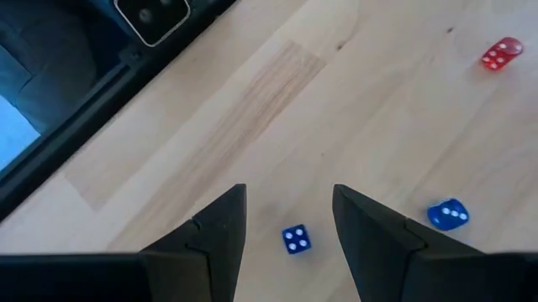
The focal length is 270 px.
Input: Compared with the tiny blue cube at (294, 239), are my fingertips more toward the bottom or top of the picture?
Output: The fingertips are nearer the top of the picture than the tiny blue cube at (294, 239).
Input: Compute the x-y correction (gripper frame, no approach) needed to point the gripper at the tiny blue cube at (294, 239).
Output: Shift 0.4 centimeters to the right and 4.2 centimeters down.
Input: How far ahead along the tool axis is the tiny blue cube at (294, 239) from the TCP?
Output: 2.5 centimeters more.
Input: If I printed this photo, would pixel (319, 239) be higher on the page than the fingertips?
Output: No.
